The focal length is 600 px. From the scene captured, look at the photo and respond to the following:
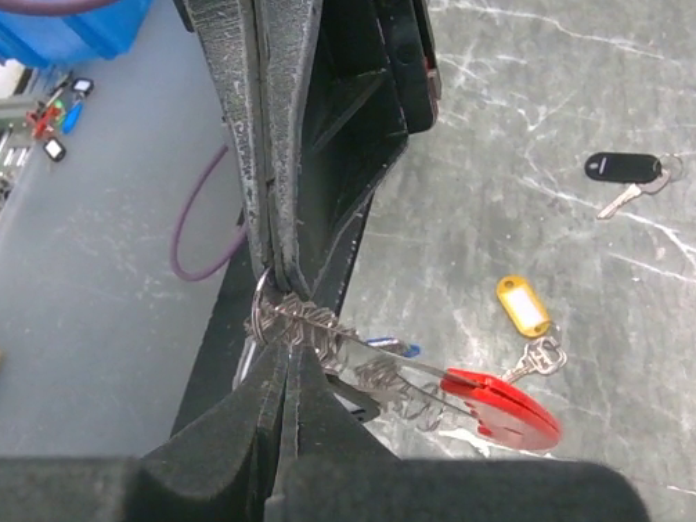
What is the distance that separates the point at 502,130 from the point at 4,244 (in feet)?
1.918

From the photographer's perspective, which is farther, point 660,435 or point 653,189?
point 653,189

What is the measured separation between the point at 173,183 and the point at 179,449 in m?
0.570

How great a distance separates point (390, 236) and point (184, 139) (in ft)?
0.915

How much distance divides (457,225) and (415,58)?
0.291 metres

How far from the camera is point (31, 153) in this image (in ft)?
2.489

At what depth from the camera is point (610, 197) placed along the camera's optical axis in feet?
1.415

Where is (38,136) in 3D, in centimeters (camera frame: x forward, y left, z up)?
(75.5, 40.0, 16.1)

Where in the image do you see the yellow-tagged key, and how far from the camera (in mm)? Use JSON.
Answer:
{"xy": [525, 305], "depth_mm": 418}

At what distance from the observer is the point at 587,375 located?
0.388m

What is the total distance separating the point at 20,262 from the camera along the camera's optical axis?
26.50 inches

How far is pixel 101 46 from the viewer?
2.434 feet

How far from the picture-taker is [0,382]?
60.4 cm

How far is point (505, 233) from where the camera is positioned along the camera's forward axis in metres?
0.451

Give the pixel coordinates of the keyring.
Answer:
(309, 317)

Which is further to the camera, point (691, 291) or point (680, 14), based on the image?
point (680, 14)

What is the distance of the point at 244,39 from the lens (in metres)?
0.155

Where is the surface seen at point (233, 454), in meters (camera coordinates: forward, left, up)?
(0.077, 0.015, -0.025)

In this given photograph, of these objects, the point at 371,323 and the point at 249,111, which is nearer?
the point at 249,111
